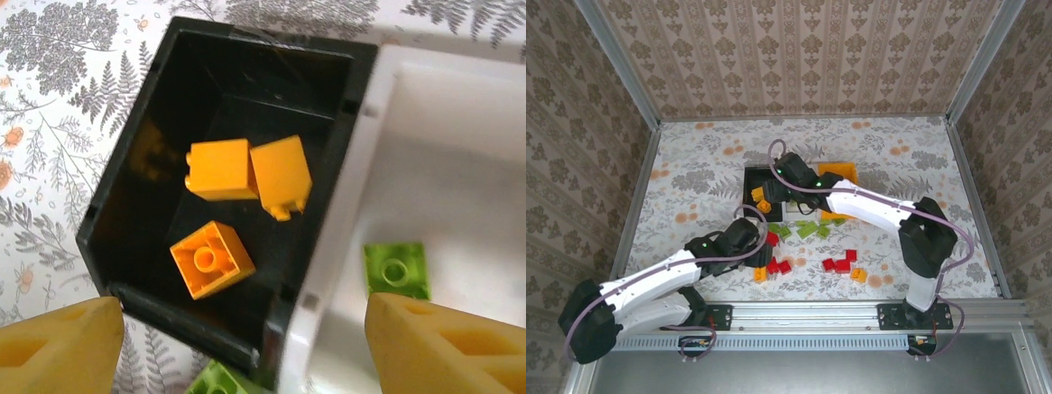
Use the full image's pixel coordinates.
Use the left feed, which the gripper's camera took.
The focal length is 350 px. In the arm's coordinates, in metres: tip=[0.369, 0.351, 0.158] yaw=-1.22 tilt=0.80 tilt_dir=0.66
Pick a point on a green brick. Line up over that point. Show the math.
Green brick: pixel (395, 270)
Going straight down, the gripper lands at: (286, 303)
Error right in the picture ≈ 0.050 m
Error up in the picture ≈ 0.015 m
Picture right, in the arm's axes = (cos(yaw), sin(yaw)) = (cos(-1.22), sin(-1.22)) = (0.344, -0.939)
Picture up, in the arm's axes = (-sin(yaw), cos(yaw)) = (0.939, 0.344)
Move = error right × picture right + error up × picture up = 0.050 × (0.344, -0.939) + 0.015 × (0.939, 0.344) = (0.031, -0.042) m
Target = tip + move = (0.369, 0.351) + (0.031, -0.042) = (0.400, 0.309) m
Distance to move = √(0.031² + (-0.042)²) = 0.052 m
Lined up to begin with (within 0.02 m)? 0.052 ≥ 0.02, so no
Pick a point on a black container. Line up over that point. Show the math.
Black container: pixel (121, 233)
Going straight down, the gripper lands at: (286, 303)
Error right in the picture ≈ -0.101 m
Error up in the picture ≈ 0.039 m
Picture right, in the arm's axes = (cos(yaw), sin(yaw)) = (cos(-1.22), sin(-1.22)) = (0.344, -0.939)
Picture up, in the arm's axes = (-sin(yaw), cos(yaw)) = (0.939, 0.344)
Move = error right × picture right + error up × picture up = -0.101 × (0.344, -0.939) + 0.039 × (0.939, 0.344) = (0.002, 0.108) m
Target = tip + move = (0.369, 0.351) + (0.002, 0.108) = (0.371, 0.459) m
Distance to move = √(0.002² + 0.108²) = 0.108 m
Lined up to begin with (within 0.02 m)? 0.108 ≥ 0.02, so no
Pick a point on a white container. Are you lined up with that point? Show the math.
White container: pixel (454, 188)
Going straight down, the gripper lands at: (286, 303)
Error right in the picture ≈ 0.092 m
Error up in the picture ≈ 0.062 m
Picture right, in the arm's axes = (cos(yaw), sin(yaw)) = (cos(-1.22), sin(-1.22)) = (0.344, -0.939)
Picture up, in the arm's axes = (-sin(yaw), cos(yaw)) = (0.939, 0.344)
Move = error right × picture right + error up × picture up = 0.092 × (0.344, -0.939) + 0.062 × (0.939, 0.344) = (0.090, -0.065) m
Target = tip + move = (0.369, 0.351) + (0.090, -0.065) = (0.459, 0.286) m
Distance to move = √(0.090² + (-0.065)²) = 0.111 m
Lined up (within 0.02 m)? 0.111 ≥ 0.02, so no
